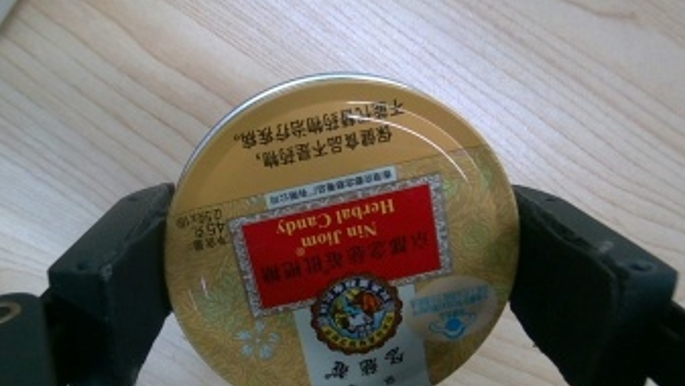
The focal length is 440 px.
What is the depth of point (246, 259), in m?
0.082
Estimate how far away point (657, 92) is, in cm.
17.3
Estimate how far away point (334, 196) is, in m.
0.080
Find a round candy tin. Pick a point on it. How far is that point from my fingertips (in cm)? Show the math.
Where the fingertips would meet: pixel (335, 212), depth ~ 11.2 cm
Round candy tin: pixel (344, 228), depth ~ 8.1 cm
Ahead = object depth - fingertip depth = 8.1 - 11.2 = -3.1 cm
Right of the fingertips ~ -0.1 cm
Down from the fingertips ~ 0.1 cm
Total distance = sqrt(ahead**2 + right**2 + down**2) = sqrt((-3.1)**2 + (-0.1)**2 + 0.1**2) = 3.1 cm
